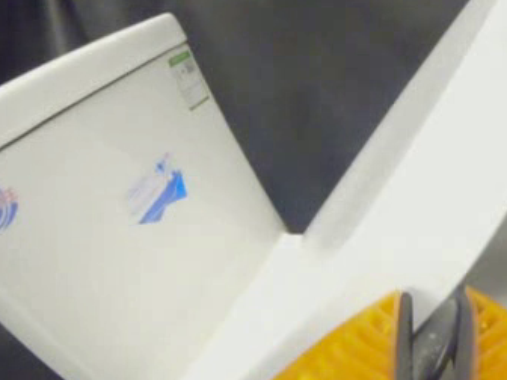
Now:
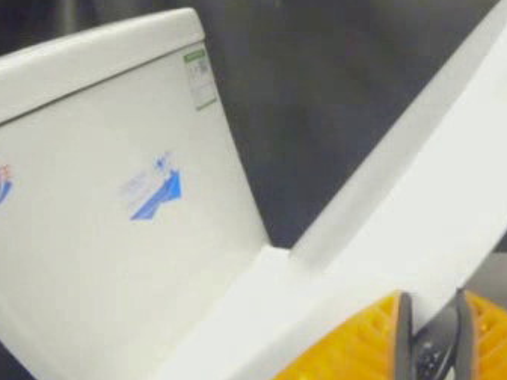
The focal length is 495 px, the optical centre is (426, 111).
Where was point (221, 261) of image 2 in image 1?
[238, 253]
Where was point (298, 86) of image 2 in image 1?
[296, 73]
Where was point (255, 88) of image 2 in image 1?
[255, 81]
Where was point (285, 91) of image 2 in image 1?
[285, 79]
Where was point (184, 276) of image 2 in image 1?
[206, 272]
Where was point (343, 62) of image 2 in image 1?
[334, 43]
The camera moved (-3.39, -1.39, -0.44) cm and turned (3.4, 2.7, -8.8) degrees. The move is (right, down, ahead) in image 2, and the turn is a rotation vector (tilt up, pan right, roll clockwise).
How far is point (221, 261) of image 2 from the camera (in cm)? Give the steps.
In image 1: (238, 253)
Lens distortion: too large to triangulate
Depth by eye: about 52.3 cm
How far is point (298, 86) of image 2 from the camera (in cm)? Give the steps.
In image 1: (296, 73)
Lens distortion: too large to triangulate
Depth by eye: about 85.5 cm
